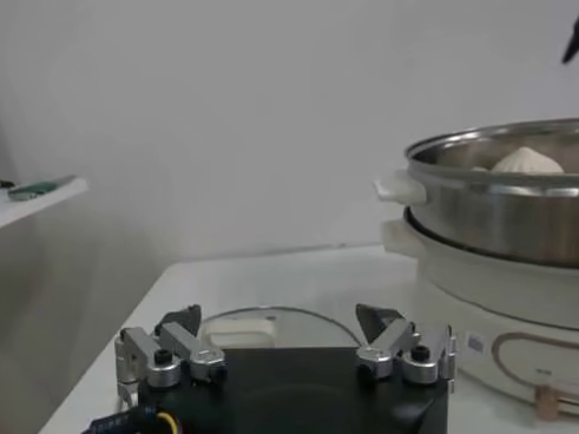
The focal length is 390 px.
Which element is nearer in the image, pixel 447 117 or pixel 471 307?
pixel 471 307

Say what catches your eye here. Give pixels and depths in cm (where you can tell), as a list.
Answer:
- steamer (538, 199): 30.1 cm
- cover (275, 328)

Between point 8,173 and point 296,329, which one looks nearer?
point 296,329

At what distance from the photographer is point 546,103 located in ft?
2.226

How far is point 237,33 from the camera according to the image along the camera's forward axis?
2.193 ft

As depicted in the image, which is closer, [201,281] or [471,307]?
[471,307]

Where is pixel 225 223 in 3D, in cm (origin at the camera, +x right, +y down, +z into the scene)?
(-13.0, 1.3, 77.5)

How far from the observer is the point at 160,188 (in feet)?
2.493

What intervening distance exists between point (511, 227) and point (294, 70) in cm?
47.9

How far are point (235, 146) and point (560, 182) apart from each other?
1.768 feet

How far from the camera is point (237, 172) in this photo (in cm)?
74.2

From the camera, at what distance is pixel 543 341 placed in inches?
13.10

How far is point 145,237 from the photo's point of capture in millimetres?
793

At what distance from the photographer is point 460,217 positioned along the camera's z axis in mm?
353

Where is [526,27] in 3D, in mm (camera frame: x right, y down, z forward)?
(375, -301, 645)

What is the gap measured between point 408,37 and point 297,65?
7.34 inches

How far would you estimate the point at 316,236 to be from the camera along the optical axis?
0.772 m

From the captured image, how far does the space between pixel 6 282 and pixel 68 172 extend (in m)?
0.330
